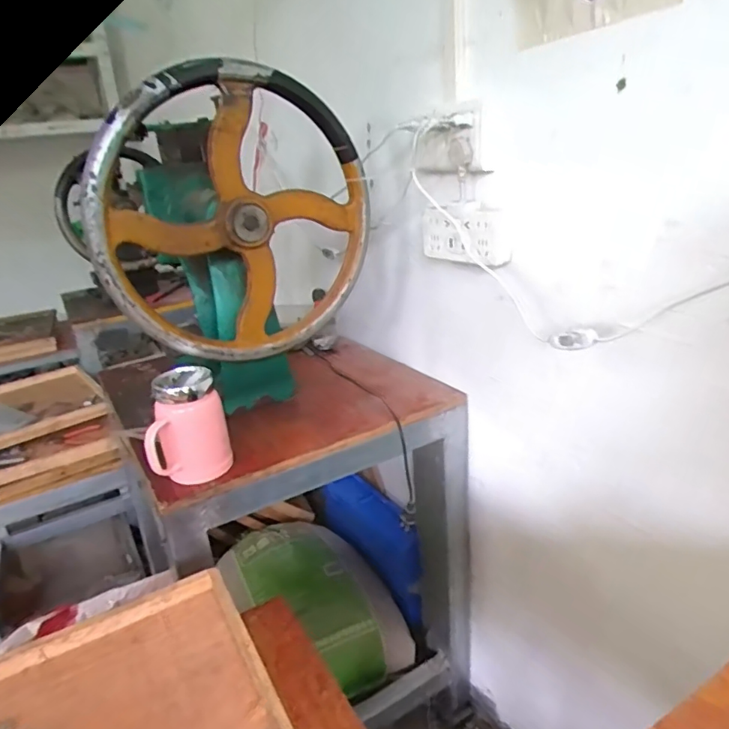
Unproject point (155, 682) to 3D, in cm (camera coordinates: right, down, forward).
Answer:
(-20.2, 30.8, 53.6)

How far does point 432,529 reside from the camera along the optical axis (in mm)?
1080

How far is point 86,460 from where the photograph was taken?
1.204 meters

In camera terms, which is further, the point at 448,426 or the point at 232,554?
the point at 232,554

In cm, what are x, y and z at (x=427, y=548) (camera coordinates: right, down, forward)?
(12.7, 36.9, 111.2)

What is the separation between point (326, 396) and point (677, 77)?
0.659 metres

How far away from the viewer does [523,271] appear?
29.28 inches

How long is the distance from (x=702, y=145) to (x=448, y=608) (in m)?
0.905

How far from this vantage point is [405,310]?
1054mm

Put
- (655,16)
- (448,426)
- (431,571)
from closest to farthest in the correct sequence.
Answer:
1. (655,16)
2. (448,426)
3. (431,571)

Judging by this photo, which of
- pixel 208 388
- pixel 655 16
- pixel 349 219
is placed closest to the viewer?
pixel 655 16

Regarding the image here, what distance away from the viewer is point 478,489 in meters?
1.002

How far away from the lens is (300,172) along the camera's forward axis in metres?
1.305

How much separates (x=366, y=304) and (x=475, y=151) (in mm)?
454

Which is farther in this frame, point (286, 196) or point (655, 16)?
point (286, 196)

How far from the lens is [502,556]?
3.377 ft

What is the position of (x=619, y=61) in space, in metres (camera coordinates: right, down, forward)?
(0.264, -0.313, 0.575)

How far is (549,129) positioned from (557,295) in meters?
0.201

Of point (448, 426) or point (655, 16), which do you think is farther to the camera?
point (448, 426)

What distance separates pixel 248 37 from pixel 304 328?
73.9 cm

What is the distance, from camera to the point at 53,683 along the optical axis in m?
0.540

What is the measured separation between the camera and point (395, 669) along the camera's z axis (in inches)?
44.10

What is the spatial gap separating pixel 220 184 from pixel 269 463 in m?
0.381
